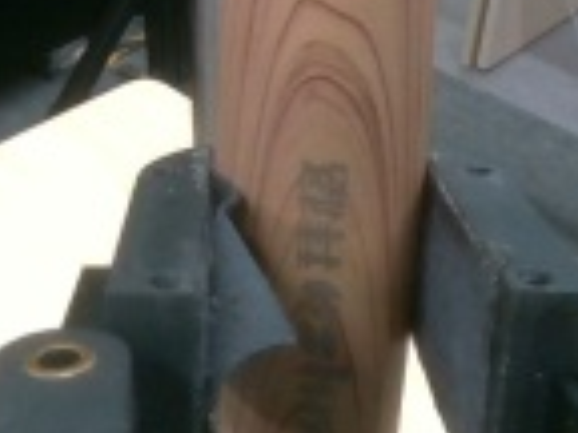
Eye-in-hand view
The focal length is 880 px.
Next: the slim reddish-brown wooden handle at (x=331, y=138) or the spot at (x=130, y=58), which is closer to the camera? slim reddish-brown wooden handle at (x=331, y=138)
Q: distance between the spot at (x=130, y=58) and the slim reddish-brown wooden handle at (x=331, y=138) in cm? Digits only. 181.0
What's the range from the camera to the spot at (x=14, y=50) in cm? Digits only. 152.2
what's the real distance the spot at (x=515, y=234) to the spot at (x=6, y=90)
Use cm. Digits only. 160.1
Measure the spot at (x=14, y=50) to the spot at (x=291, y=174), straight line. Use cm. Digits only. 154.1
Figure out whether the spot at (x=6, y=90) or the spot at (x=347, y=110) is nearer the camera. spot at (x=347, y=110)
What's the as-the-crow-flies distance from the spot at (x=347, y=110) to the spot at (x=154, y=210) in cm? Digits only. 2.3
Give me the range from the camera to the spot at (x=291, y=174). Use cm. Digits only. 9.3
